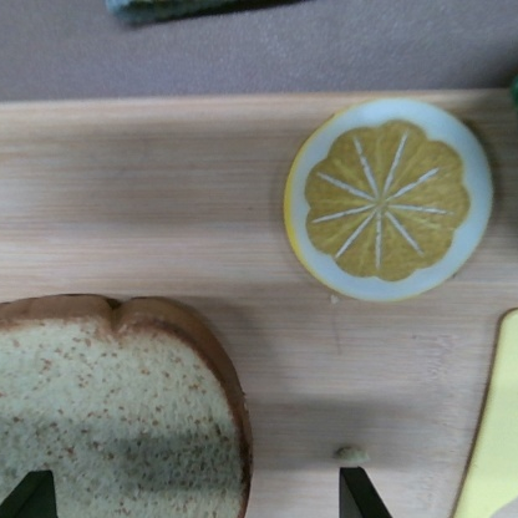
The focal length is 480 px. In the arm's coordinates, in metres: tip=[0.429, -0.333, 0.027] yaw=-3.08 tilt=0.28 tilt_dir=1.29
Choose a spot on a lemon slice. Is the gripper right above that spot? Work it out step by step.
Lemon slice: at (387, 197)
Going straight down, the gripper lands at: (199, 472)
Error right in the image ≈ 0.056 m
Error up in the image ≈ 0.092 m
Image right, in the arm's axes = (cos(yaw), sin(yaw)) = (cos(-3.08), sin(-3.08)) = (-0.998, -0.062)
Image up, in the arm's axes = (-sin(yaw), cos(yaw)) = (0.062, -0.998)
Move = error right × image right + error up × image up = 0.056 × (-0.998, -0.062) + 0.092 × (0.062, -0.998) = (-0.050, -0.095) m
Goal = tip + move = (0.429, -0.333) + (-0.050, -0.095) = (0.379, -0.428) m
Length of the move = √((-0.050)² + (-0.095)²) = 0.107 m
Lined up (within 0.02 m)? 0.107 ≥ 0.02, so no
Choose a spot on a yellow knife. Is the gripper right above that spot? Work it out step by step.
Yellow knife: at (507, 425)
Going straight down, the gripper lands at: (199, 472)
Error right in the image ≈ 0.105 m
Error up in the image ≈ 0.014 m
Image right, in the arm's axes = (cos(yaw), sin(yaw)) = (cos(-3.08), sin(-3.08)) = (-0.998, -0.062)
Image up, in the arm's axes = (-sin(yaw), cos(yaw)) = (0.062, -0.998)
Move = error right × image right + error up × image up = 0.105 × (-0.998, -0.062) + 0.014 × (0.062, -0.998) = (-0.104, -0.020) m
Goal = tip + move = (0.429, -0.333) + (-0.104, -0.020) = (0.325, -0.353) m
Length of the move = √((-0.104)² + (-0.020)²) = 0.106 m
Lined up (within 0.02 m)? 0.106 ≥ 0.02, so no
